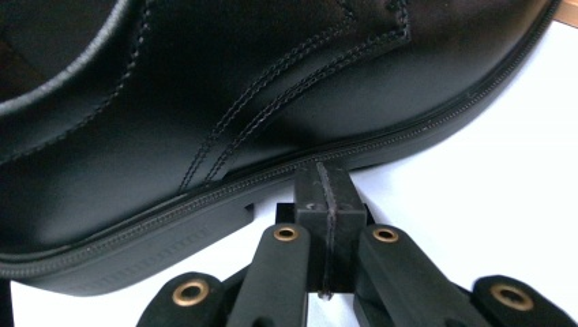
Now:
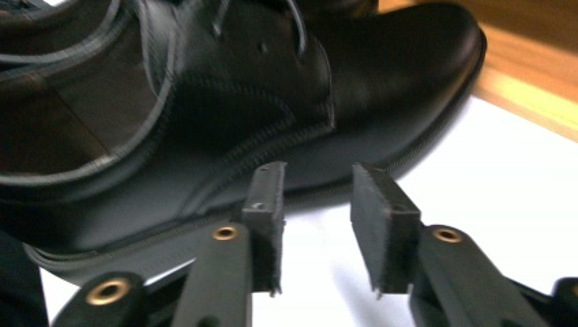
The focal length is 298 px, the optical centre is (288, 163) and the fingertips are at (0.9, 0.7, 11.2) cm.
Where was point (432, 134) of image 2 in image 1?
[519, 58]
